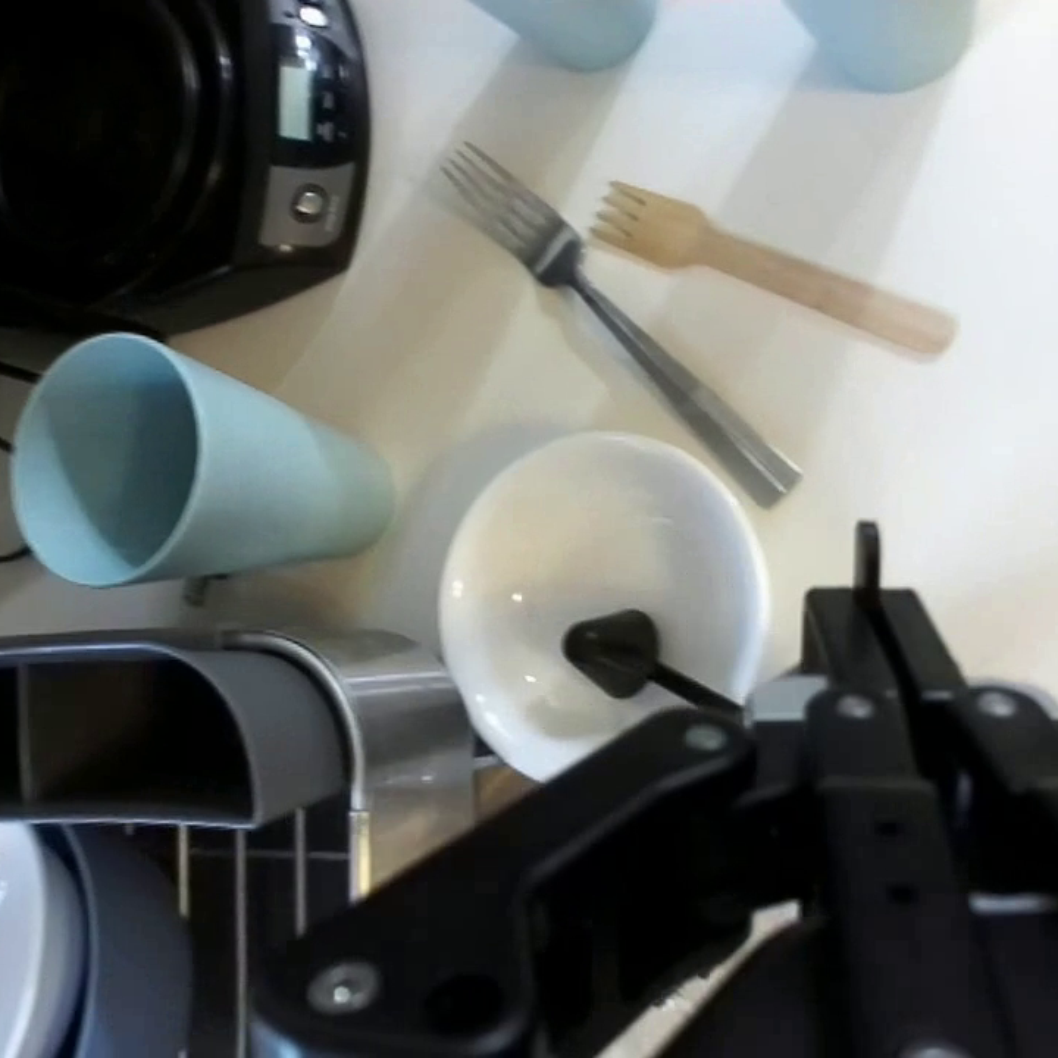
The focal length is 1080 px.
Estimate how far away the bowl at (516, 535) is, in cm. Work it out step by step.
True size ≈ 13.4 cm
Edges: (443, 656), (749, 523)
Apparent size = √((749 − 443)² + (656 − 523)²) = 334 px
Distance from the camera = focal length × true size / apparent size = 1080 × 13.4 / 334 = 43.3 cm
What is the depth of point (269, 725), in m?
0.326
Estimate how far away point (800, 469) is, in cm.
41.0
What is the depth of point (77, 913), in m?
0.434
